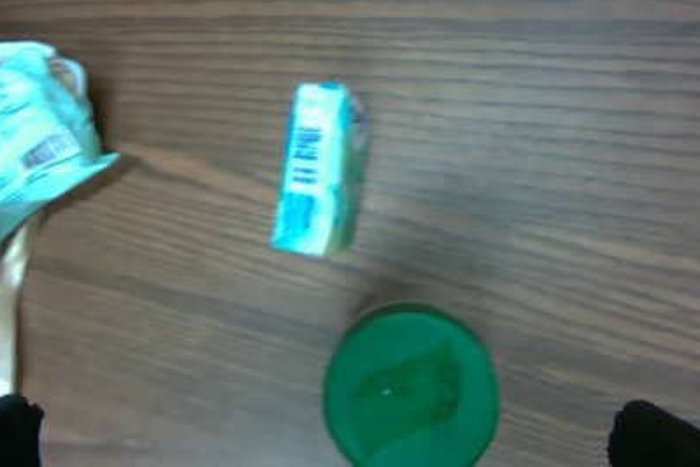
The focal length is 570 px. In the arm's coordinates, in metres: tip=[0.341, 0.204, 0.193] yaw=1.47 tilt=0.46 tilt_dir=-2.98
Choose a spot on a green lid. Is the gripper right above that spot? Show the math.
Green lid: pixel (409, 390)
Where the gripper would land: (380, 317)
Gap right in the image ≈ 0.011 m
Gap up in the image ≈ -0.027 m
Image right, in the arm's axes = (cos(yaw), sin(yaw)) = (cos(1.47), sin(1.47)) = (0.101, 0.995)
Image up, in the arm's axes = (-sin(yaw), cos(yaw)) = (-0.995, 0.101)
Move = gap right × image right + gap up × image up = 0.011 × (0.101, 0.995) + (-0.027) × (-0.995, 0.101) = (0.028, 0.008) m
Target = tip + move = (0.341, 0.204) + (0.028, 0.008) = (0.369, 0.212) m
Distance to move = √(0.028² + 0.008²) = 0.029 m
Lined up (within 0.02 m)? 0.029 ≥ 0.02, so no
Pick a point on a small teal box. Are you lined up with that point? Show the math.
Small teal box: pixel (328, 141)
Where the gripper would land: (380, 317)
Gap right in the image ≈ -0.025 m
Gap up in the image ≈ 0.069 m
Image right, in the arm's axes = (cos(yaw), sin(yaw)) = (cos(1.47), sin(1.47)) = (0.101, 0.995)
Image up, in the arm's axes = (-sin(yaw), cos(yaw)) = (-0.995, 0.101)
Move = gap right × image right + gap up × image up = -0.025 × (0.101, 0.995) + 0.069 × (-0.995, 0.101) = (-0.071, -0.018) m
Target = tip + move = (0.341, 0.204) + (-0.071, -0.018) = (0.270, 0.186) m
Distance to move = √((-0.071)² + (-0.018)²) = 0.073 m
Lined up (within 0.02 m)? 0.073 ≥ 0.02, so no
